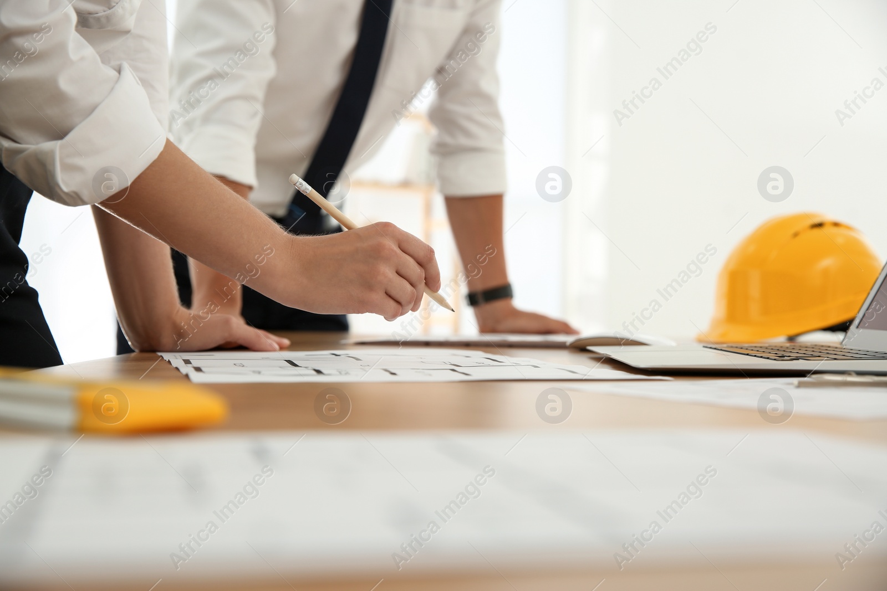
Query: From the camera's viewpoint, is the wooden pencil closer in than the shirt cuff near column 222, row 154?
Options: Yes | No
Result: Yes
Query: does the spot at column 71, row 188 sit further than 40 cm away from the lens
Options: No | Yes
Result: Yes
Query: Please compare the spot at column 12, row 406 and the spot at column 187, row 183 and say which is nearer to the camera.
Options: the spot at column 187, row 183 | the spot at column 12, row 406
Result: the spot at column 12, row 406
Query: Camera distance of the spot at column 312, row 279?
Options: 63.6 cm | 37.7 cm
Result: 63.6 cm
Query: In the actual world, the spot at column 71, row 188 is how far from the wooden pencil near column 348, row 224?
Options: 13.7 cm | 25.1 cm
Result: 25.1 cm
